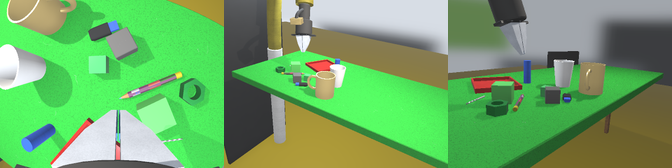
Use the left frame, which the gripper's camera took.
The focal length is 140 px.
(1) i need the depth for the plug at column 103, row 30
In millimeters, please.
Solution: 224
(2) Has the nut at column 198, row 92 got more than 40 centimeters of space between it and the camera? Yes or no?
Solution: No
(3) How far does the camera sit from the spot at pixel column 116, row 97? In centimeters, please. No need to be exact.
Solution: 24
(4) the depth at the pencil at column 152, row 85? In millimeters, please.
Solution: 220
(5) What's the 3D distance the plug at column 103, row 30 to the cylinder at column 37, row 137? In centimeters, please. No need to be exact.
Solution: 21
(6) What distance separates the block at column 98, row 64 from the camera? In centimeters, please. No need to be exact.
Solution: 21
